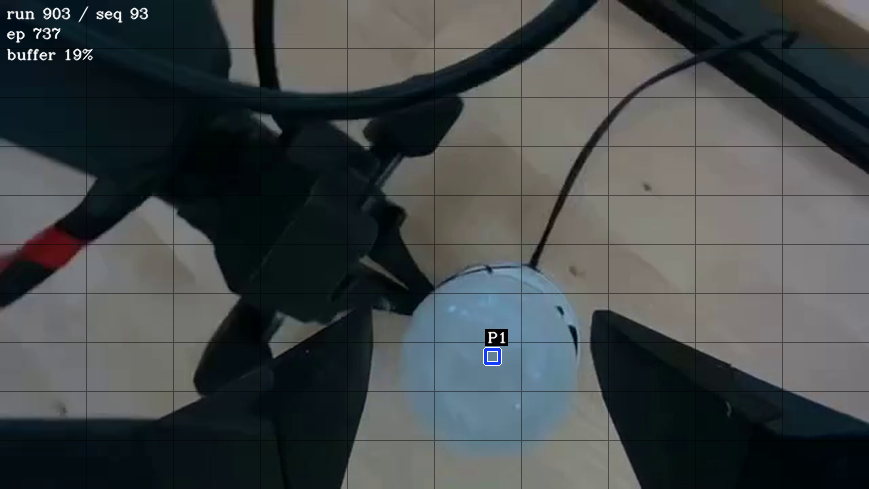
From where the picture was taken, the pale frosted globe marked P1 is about 0.141 m away.
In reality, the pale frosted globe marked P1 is 0.059 m wide.
